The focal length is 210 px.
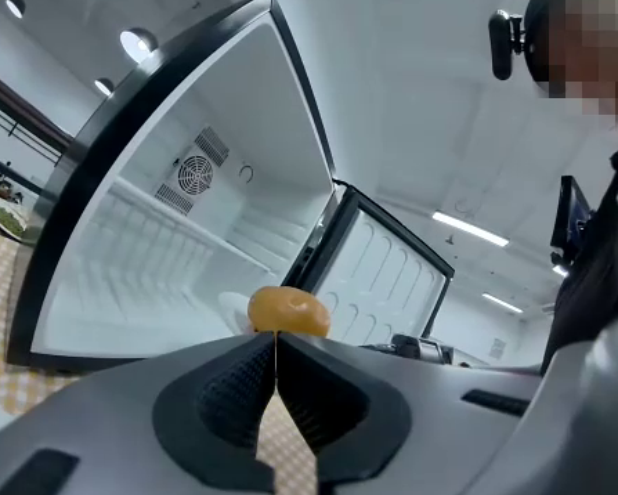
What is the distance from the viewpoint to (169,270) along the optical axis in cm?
41.5

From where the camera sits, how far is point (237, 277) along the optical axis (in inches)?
18.61

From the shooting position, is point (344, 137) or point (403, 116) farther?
point (403, 116)

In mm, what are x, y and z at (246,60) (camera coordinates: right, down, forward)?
(-75, -253, 208)

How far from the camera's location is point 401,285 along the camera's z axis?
539 mm

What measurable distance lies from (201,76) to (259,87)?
11.4 centimetres

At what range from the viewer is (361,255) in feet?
1.63

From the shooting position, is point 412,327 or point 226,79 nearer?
point 226,79

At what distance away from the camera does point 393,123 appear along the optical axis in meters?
2.90

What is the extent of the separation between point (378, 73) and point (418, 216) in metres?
3.26

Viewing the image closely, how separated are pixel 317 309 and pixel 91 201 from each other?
23.6 cm

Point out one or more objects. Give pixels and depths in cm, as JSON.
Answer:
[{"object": "food", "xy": [291, 313], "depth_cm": 21.8}]

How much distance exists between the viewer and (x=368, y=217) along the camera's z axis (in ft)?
1.64

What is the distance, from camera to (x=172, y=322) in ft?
1.02

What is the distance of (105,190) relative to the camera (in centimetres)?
11.0

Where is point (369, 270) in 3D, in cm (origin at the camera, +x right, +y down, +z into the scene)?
(14.7, 5.6, 50.6)

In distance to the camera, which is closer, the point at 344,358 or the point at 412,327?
the point at 344,358

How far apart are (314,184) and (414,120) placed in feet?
10.56
